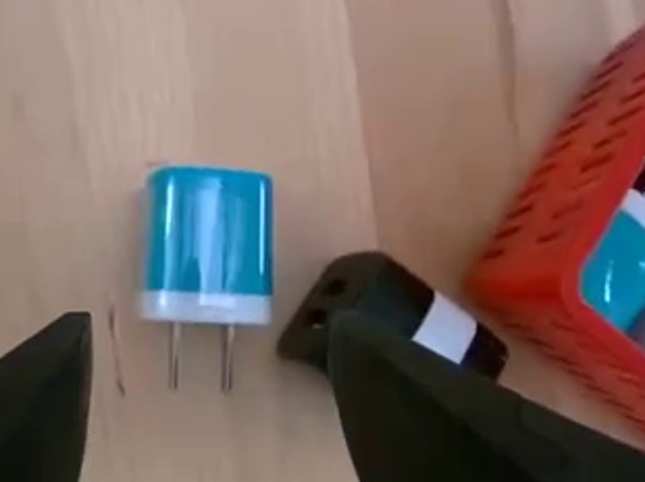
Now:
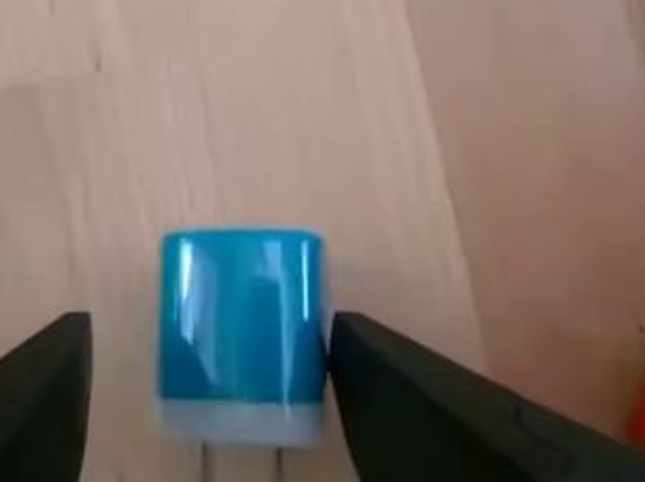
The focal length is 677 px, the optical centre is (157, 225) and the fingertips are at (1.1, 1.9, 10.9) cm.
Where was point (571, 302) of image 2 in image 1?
[436, 198]
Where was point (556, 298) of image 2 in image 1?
[427, 195]
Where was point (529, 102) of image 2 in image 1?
[419, 50]
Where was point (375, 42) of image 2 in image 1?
out of view
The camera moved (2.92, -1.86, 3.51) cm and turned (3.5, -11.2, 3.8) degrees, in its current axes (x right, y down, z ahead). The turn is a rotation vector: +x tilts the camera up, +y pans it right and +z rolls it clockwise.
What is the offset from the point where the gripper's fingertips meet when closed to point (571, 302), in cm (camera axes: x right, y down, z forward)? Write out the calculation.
Same point in image 1: (436, 198)
Lens distortion: small
Without the rotation = (436, 198) rotated by (-3.5, 11.2, -3.8) degrees = (605, 214)
Disparity in y = 214 - 302 = -88 px
Pixels from centre = 214 - 225 = -11 px
Depth = (focal length * move down - pixels from centre * move ahead) / disparity = (677 * (-1.86) - (-11) * 3.51) / (-88) = (-1259.22 - (-38.61)) / (-88) = -1220.61 / (-88) = 13.9 cm
Right of the camera = (x - centre x) * depth / focal length = (571 - 157) * 13.9 / 677 = 8.5 cm
Down from the camera = (y - centre y) * depth / focal length = (302 - 225) * 13.9 / 677 = 1.6 cm
From the fingertips = (right, down, depth) - fingertips = (8.5, 1.6, 13.9) - (1.1, 1.9, 10.9) = (7.4, -0.3, 3.0) cm
Would closing now pinch that exact spot? no
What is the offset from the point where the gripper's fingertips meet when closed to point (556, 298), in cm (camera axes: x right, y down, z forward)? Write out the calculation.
Same point in image 1: (427, 195)
Lens distortion: small
Without the rotation = (427, 195) rotated by (-3.5, 11.2, -3.8) degrees = (593, 211)
Disparity in y = 211 - 298 = -87 px
Pixels from centre = 211 - 225 = -14 px
Depth = (focal length * move down - pixels from centre * move ahead) / disparity = (677 * (-1.86) - (-14) * 3.51) / (-87) = (-1259.22 - (-49.14)) / (-87) = -1210.08 / (-87) = 13.9 cm
Right of the camera = (x - centre x) * depth / focal length = (556 - 157) * 13.9 / 677 = 8.2 cm
Down from the camera = (y - centre y) * depth / focal length = (298 - 225) * 13.9 / 677 = 1.5 cm
From the fingertips = (right, down, depth) - fingertips = (8.2, 1.5, 13.9) - (1.1, 1.9, 10.9) = (7.1, -0.4, 3.0) cm
Would closing now pinch that exact spot? no
